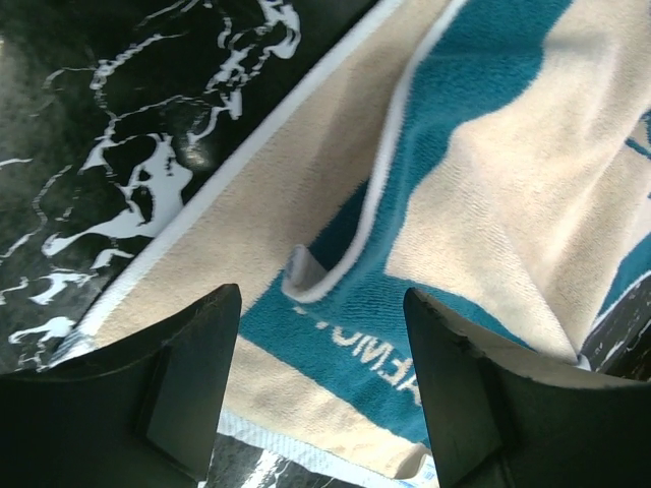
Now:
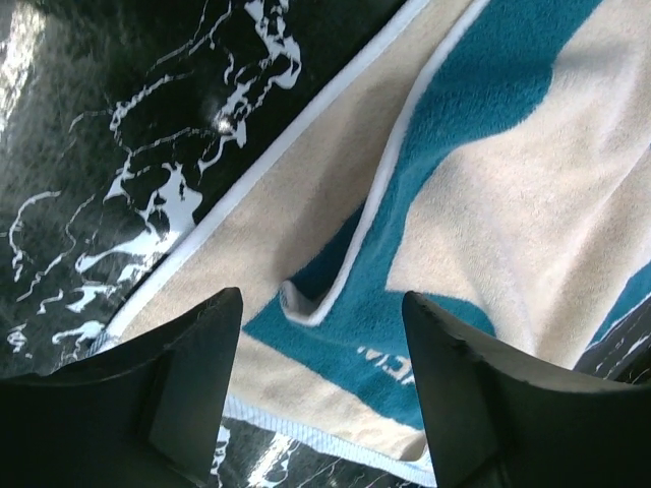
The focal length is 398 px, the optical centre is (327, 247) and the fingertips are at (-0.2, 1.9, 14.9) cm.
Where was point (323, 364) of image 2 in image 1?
[318, 368]
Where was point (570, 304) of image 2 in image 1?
[567, 299]
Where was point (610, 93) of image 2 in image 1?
[594, 78]
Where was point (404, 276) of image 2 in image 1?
[403, 262]
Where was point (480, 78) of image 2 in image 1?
[476, 52]
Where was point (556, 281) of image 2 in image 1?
[546, 275]
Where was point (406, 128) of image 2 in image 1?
[408, 92]
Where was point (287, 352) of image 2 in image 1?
[279, 354]
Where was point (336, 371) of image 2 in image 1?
[330, 376]
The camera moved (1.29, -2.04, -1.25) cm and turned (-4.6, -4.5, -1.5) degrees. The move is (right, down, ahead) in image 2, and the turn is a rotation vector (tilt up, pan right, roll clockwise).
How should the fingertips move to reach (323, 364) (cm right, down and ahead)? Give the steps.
Match in image 1: (318, 368)
Lens distortion: small
With the camera's turn undone = (318, 368) rotated by (4.6, 4.5, 1.5) degrees = (346, 334)
Disparity in y = 334 - 364 = -30 px
Pixels from centre = 334 - 247 = 87 px
Depth = (focal length × move down - pixels from centre × move ahead) / disparity = (398 × (-2.04) - 87 × (-1.25)) / (-30) = (-811.92 - (-108.75)) / (-30) = -703.17 / (-30) = 23.4 cm
Right of the camera = (x - centre x) × depth / focal length = (323 - 327) × 23.4 / 398 = -0.2 cm
Down from the camera = (y - centre y) × depth / focal length = (364 - 247) × 23.4 / 398 = 6.9 cm
From the fingertips = (right, down, depth) - fingertips = (-0.2, 6.9, 23.4) - (-0.2, 1.9, 14.9) = (0.0, 5.0, 8.5) cm
Between the fingers? no
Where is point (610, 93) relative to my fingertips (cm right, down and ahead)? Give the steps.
Match in image 1: (594, 78)
Lens distortion: small
With the camera's turn undone = (594, 78) rotated by (4.6, 4.5, 1.5) degrees = (659, 35)
Disparity in y = 35 - 93 = -58 px
Pixels from centre = 35 - 247 = -212 px
Depth = (focal length × move down - pixels from centre × move ahead) / disparity = (398 × (-2.04) - (-212) × (-1.25)) / (-58) = (-811.92 - 265) / (-58) = -1076.92 / (-58) = 18.6 cm
Right of the camera ≈ 13.5 cm
Down from the camera ≈ -7.3 cm
From the fingertips = (right, down, depth) - fingertips = (13.5, -7.3, 18.6) - (-0.2, 1.9, 14.9) = (13.7, -9.2, 3.7) cm
Between the fingers? no
